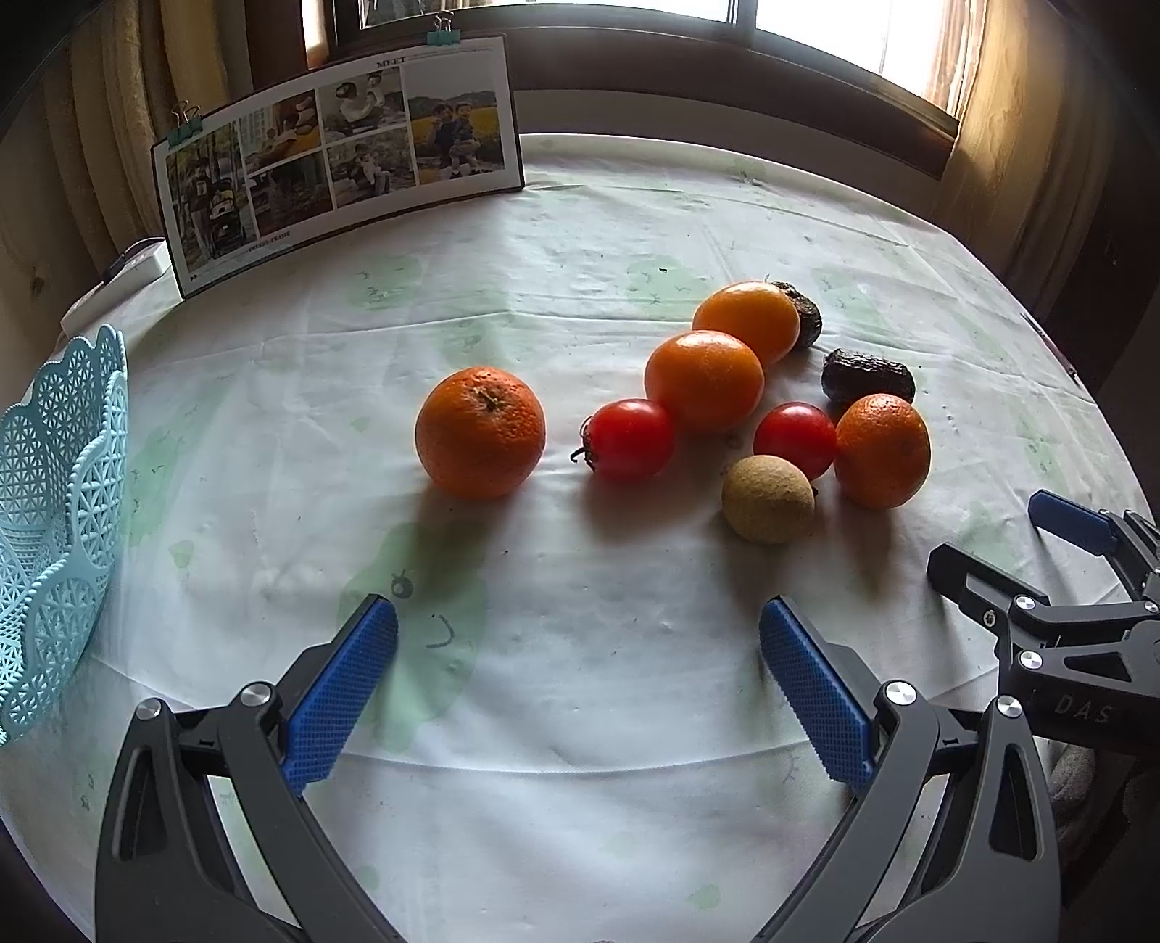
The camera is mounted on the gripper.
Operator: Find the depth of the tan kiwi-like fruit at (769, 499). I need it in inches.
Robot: 4.5 inches
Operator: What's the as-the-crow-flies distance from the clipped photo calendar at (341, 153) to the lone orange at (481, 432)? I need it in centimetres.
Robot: 29.0 centimetres
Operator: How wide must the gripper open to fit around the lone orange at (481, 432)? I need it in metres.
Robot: 0.037 metres
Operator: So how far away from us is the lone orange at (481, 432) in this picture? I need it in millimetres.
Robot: 116 millimetres
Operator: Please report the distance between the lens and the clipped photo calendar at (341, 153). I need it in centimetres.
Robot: 22.8 centimetres
